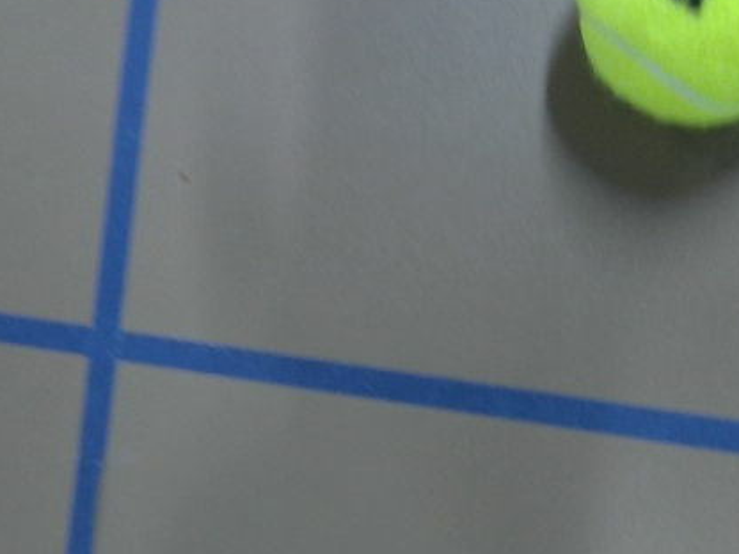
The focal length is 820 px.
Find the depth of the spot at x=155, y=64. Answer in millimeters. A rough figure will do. 308
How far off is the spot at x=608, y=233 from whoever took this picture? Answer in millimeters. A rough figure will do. 280
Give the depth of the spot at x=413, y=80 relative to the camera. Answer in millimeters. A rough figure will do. 293
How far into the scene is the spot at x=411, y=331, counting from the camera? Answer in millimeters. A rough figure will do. 287
